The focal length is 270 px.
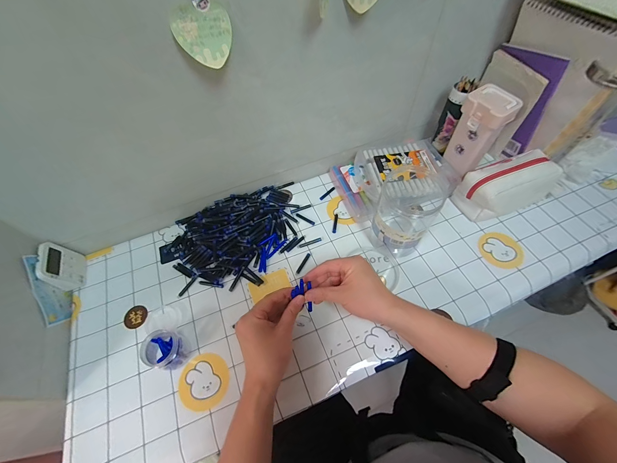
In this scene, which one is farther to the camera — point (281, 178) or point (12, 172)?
point (281, 178)

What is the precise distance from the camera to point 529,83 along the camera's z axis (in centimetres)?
52.9

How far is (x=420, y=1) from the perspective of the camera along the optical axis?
1.386ft

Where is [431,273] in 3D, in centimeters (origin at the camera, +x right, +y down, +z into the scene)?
(23.4, 8.0, 51.0)

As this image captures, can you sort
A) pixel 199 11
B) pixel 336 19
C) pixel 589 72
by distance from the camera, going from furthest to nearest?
pixel 589 72 → pixel 336 19 → pixel 199 11

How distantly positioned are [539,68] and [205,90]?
0.606 metres

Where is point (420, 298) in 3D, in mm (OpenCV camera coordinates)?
(202, 121, 486)

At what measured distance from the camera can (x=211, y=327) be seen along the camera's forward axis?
0.468 meters

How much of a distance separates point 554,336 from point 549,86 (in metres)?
1.511

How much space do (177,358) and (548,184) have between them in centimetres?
78.7

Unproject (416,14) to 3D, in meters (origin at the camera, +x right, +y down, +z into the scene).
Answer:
(0.177, -0.356, 0.439)

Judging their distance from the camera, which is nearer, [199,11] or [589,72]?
[199,11]

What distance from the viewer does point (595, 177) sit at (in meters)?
0.625

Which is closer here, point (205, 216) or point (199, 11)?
point (199, 11)

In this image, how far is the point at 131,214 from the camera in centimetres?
53.9

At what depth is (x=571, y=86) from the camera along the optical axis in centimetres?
49.2

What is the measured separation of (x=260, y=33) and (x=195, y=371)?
51.2 cm

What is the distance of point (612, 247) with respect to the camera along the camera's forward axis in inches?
21.35

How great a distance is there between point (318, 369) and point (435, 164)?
48.4 cm

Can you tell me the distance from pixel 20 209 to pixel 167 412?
1.329 feet

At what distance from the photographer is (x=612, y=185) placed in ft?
2.015

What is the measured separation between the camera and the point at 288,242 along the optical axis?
21.75 inches

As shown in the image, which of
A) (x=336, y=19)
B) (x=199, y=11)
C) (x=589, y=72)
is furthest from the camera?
(x=589, y=72)
